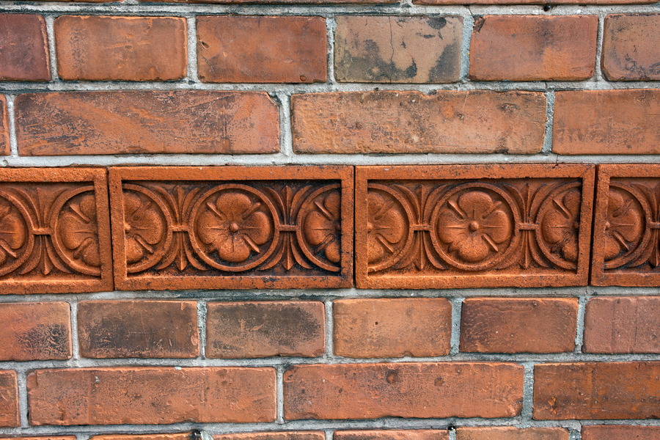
Distance of the red brick at (147, 123) from the lens in cm?
44.7cm
How far is the red brick at (147, 123) to the terracotta tile at (242, 213) in cm?
11.1cm
Along the viewing direction, how far away is the terracotta tile at (242, 213) in cm?
46.5cm
Let me check the distance from the spot at (342, 290) to the spot at (609, 79). Report lengths in cm.
29.7cm
